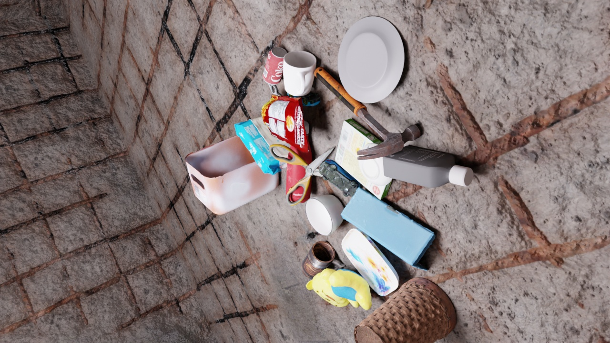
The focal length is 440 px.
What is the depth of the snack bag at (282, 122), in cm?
116.7
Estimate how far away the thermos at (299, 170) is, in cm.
124.6
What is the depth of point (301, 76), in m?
1.054
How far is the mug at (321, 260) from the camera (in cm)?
134.7
